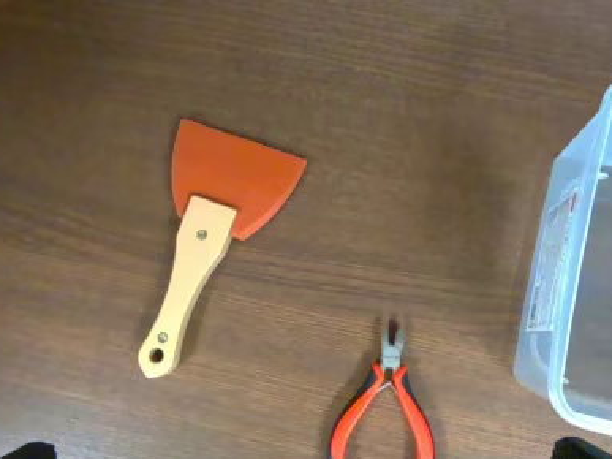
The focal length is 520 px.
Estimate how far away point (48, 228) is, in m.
0.384
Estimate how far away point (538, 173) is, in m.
0.358
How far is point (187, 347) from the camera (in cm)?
36.7
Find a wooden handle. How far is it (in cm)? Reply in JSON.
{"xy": [206, 223], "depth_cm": 35.8}
